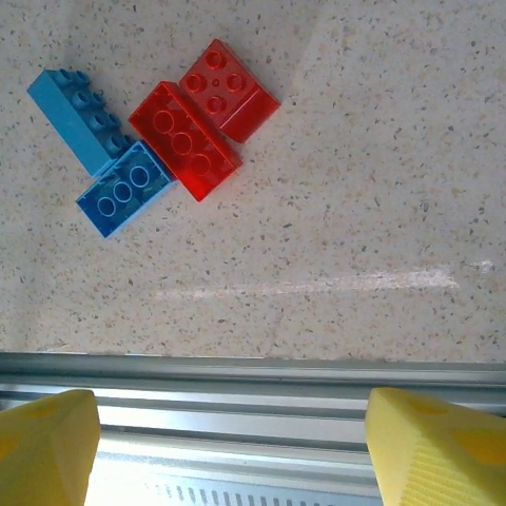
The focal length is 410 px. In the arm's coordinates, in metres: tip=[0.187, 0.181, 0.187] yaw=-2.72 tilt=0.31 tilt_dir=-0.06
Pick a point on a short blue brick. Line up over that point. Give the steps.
Short blue brick: at (59, 92)
Going straight down, the gripper lands at: (308, 225)
Error right in the image ≈ -0.142 m
Error up in the image ≈ 0.080 m
Image right, in the arm's axes = (cos(yaw), sin(yaw)) = (cos(-2.72), sin(-2.72)) = (-0.912, -0.409)
Image up, in the arm's axes = (-sin(yaw), cos(yaw)) = (0.409, -0.912)
Move = error right × image right + error up × image up = -0.142 × (-0.912, -0.409) + 0.080 × (0.409, -0.912) = (0.162, -0.015) m
Goal = tip + move = (0.187, 0.181) + (0.162, -0.015) = (0.349, 0.166) m
Length of the move = √(0.162² + (-0.015)²) = 0.163 m
Lined up to begin with (within 0.02 m)? 0.163 ≥ 0.02, so no
